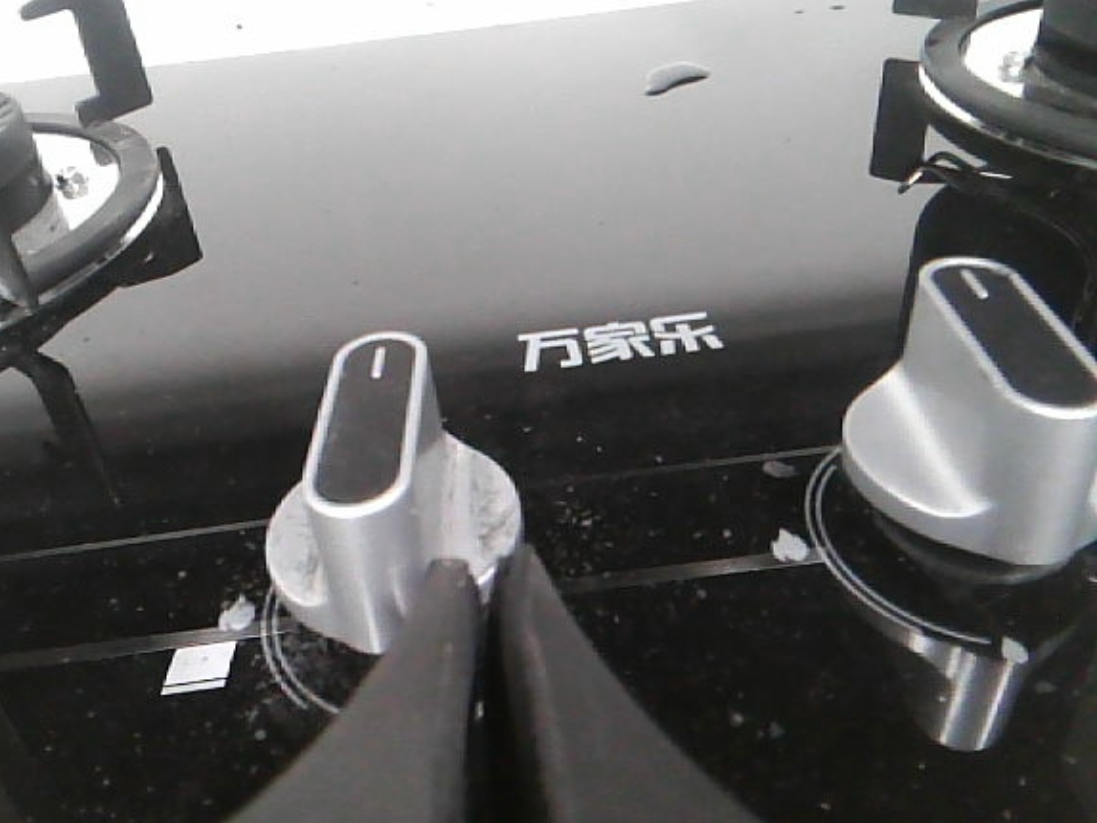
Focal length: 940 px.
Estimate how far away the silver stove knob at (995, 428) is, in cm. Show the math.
True size ~ 3.8 cm
Edge pixels: (936, 540), (1054, 317)
Apparent size = sqrt((1054 - 936)**2 + (540 - 317)**2) = 252 px
Depth = focal length * true size / apparent size = 940 * 3.8 / 252 = 14.2 cm
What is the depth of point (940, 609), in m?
0.151
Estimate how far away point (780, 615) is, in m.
0.153
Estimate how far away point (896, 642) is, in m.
0.147
